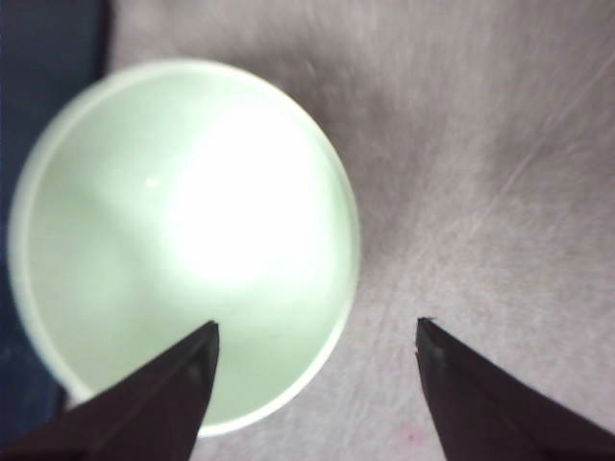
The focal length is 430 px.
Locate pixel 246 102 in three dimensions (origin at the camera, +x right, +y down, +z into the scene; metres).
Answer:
(-0.026, -0.048, 0.165)

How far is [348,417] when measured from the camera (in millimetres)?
202

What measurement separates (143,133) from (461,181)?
0.457 ft

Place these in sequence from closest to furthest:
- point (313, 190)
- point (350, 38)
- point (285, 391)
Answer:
point (285, 391), point (313, 190), point (350, 38)

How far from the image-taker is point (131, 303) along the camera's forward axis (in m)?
0.21

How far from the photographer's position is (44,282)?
17.8cm

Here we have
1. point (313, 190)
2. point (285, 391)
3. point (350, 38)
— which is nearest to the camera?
point (285, 391)

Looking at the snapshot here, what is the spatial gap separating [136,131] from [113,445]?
0.472 feet

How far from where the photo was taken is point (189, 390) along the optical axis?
0.329ft

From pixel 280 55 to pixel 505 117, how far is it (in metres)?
0.10

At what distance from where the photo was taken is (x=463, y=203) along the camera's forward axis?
191 millimetres

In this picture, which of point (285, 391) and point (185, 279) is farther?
point (185, 279)

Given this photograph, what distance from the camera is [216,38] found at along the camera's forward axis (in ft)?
0.69

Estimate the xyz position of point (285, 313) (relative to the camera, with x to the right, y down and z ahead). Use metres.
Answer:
(-0.013, 0.037, 0.192)

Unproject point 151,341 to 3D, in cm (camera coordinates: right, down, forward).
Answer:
(-7.6, 5.2, 20.2)

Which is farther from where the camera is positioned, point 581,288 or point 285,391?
point 581,288

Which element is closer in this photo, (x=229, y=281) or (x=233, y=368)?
(x=233, y=368)

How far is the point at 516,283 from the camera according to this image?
0.19m

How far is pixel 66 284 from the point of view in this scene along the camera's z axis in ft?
0.61

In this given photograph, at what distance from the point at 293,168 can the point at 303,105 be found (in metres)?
0.04

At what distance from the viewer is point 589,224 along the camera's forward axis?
0.18 m

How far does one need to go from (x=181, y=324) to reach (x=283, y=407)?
6.5 centimetres

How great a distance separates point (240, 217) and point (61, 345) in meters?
0.09
